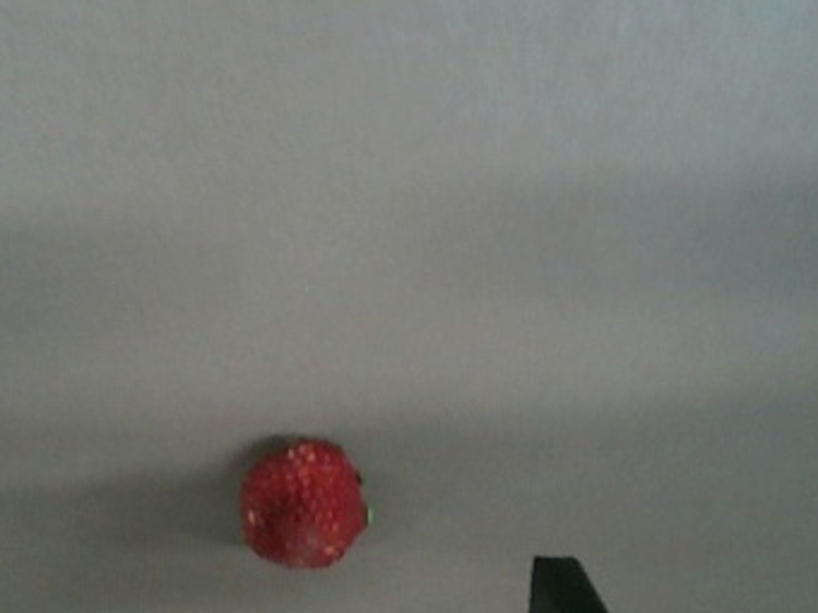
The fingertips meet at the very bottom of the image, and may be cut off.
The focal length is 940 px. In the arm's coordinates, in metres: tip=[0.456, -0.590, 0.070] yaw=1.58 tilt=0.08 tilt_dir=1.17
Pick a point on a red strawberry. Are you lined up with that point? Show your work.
Red strawberry: pixel (299, 501)
Going straight down, the gripper lands at: (255, 501)
Gap right in the picture: about 0.011 m
Gap up in the picture: about 0.001 m
Picture right, in the arm's axes = (cos(yaw), sin(yaw)) = (cos(1.58), sin(1.58)) = (-0.009, 1.000)
Picture up, in the arm's axes = (-sin(yaw), cos(yaw)) = (-1.000, -0.009)
Move = gap right * picture right + gap up * picture up = 0.011 * (-0.009, 1.000) + 0.001 * (-1.000, -0.009) = (-0.001, 0.011) m
Target = tip + move = (0.456, -0.590) + (-0.001, 0.011) = (0.455, -0.579) m
Distance to move = sqrt((-0.001)^2 + 0.011^2) = 0.011 m
Lined up (within 0.02 m)? 0.011 < 0.02, so yes
